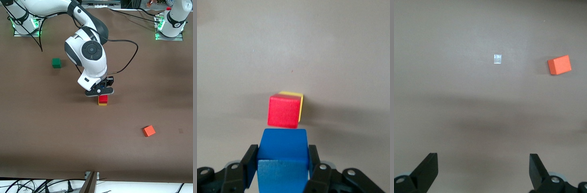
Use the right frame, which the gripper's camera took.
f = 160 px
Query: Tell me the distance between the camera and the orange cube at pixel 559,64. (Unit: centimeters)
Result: 48 centimetres
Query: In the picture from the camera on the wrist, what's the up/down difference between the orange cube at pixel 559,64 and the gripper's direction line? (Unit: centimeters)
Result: 14 centimetres up
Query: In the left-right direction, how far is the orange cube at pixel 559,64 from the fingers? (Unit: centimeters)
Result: 21 centimetres to the right
